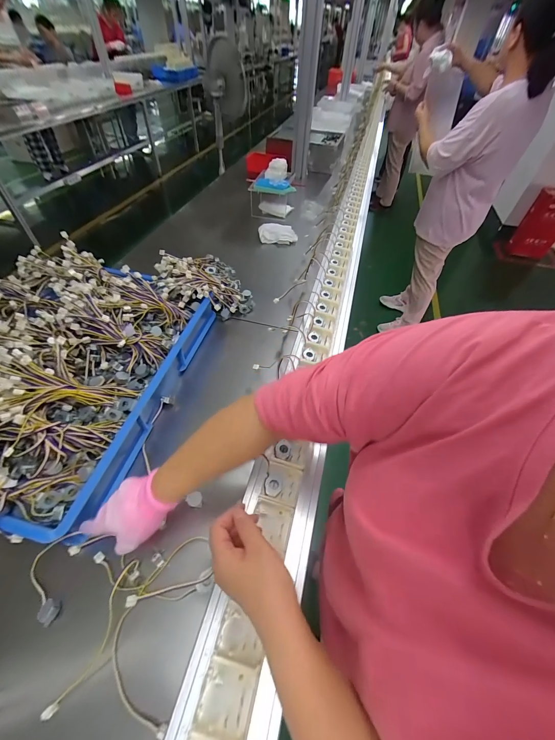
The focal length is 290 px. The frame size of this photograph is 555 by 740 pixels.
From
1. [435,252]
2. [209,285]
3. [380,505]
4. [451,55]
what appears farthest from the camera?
[435,252]

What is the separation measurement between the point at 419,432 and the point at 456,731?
16.3cm

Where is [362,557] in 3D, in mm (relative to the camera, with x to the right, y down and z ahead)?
(76, 169, 259)

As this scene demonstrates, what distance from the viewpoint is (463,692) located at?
163 mm

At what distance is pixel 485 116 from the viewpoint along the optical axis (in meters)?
1.034

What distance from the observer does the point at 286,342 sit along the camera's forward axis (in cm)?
83.1

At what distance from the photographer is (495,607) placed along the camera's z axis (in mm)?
168

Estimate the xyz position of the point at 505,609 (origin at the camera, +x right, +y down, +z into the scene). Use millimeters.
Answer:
(130, 137, 164)

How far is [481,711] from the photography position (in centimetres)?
15.4

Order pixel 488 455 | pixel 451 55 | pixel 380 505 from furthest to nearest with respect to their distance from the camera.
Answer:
pixel 451 55
pixel 380 505
pixel 488 455

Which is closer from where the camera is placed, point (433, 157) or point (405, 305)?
point (433, 157)

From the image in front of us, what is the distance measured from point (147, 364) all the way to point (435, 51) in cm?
156.7

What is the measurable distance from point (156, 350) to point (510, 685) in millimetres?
651

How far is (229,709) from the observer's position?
274 millimetres

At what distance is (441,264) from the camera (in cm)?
156.3

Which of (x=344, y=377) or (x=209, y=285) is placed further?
(x=209, y=285)

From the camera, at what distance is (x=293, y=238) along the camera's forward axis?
1.141m

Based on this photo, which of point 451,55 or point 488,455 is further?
point 451,55

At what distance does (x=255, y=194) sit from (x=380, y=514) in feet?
4.278

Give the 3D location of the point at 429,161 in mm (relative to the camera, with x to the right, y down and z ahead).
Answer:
(620, -852, 1174)

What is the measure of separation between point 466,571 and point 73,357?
2.259 feet

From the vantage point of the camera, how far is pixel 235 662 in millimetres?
286

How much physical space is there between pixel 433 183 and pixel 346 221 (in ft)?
2.052
